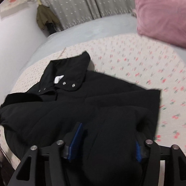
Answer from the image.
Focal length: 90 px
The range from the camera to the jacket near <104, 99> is 20.2 cm.
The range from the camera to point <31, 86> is 46.8 cm.
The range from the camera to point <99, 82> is 26.3 cm.
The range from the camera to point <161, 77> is 21.6 cm.
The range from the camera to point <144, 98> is 17.4 cm.
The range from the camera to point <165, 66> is 23.2 cm.
